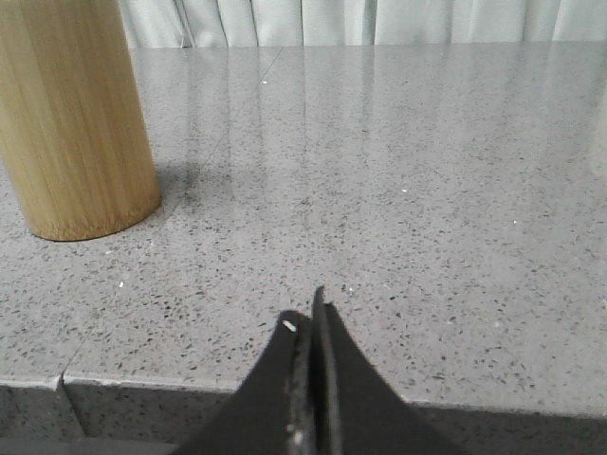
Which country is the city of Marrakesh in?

Marrakesh is in Morocco.

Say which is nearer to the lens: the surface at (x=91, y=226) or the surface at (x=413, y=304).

The surface at (x=413, y=304).

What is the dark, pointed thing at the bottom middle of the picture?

It looks like the tip of the gripper that the camera is mounted on.

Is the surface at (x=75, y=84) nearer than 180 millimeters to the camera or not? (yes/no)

No.

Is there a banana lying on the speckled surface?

No, there is no banana on the surface.

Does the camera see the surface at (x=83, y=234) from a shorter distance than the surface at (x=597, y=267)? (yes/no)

No.

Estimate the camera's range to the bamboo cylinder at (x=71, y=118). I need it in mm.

239 millimeters.

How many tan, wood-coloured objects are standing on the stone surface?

Just one

